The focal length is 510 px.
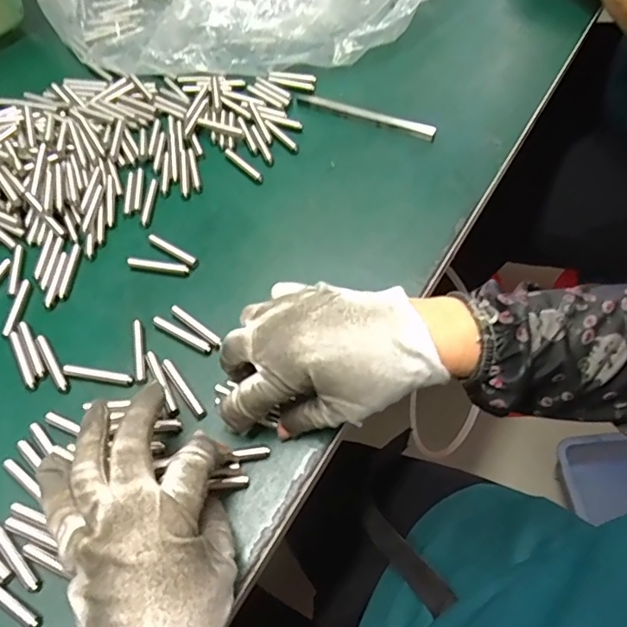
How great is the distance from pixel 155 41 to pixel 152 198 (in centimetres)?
21.2

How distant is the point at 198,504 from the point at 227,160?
0.32 meters

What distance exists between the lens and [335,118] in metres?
0.49

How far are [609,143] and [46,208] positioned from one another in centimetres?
66.4

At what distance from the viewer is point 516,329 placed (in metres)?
0.27

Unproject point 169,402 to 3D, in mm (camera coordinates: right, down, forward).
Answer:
(-94, 58, 333)

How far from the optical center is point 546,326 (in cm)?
27.9

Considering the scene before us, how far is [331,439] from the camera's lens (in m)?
0.32

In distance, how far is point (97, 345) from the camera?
361 millimetres

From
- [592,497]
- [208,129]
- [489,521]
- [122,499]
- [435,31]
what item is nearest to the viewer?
[122,499]

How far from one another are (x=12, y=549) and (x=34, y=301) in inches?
6.92

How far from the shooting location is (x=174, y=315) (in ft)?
1.21

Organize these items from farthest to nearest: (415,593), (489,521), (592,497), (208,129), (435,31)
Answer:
(592,497), (435,31), (208,129), (489,521), (415,593)

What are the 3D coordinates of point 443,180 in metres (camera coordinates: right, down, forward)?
(0.112, -0.115, 0.438)

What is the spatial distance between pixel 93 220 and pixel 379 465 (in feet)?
1.17

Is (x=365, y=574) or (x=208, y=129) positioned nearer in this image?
(x=365, y=574)

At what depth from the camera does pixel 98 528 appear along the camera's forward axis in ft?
0.82

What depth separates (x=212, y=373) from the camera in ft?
1.14

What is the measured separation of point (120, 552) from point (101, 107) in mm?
420

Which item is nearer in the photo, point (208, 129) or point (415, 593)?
point (415, 593)

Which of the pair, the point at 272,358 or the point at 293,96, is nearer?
the point at 272,358

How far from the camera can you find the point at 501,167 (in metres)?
0.45

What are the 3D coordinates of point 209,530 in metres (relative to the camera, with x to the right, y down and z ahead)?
(-0.054, 0.112, 0.264)
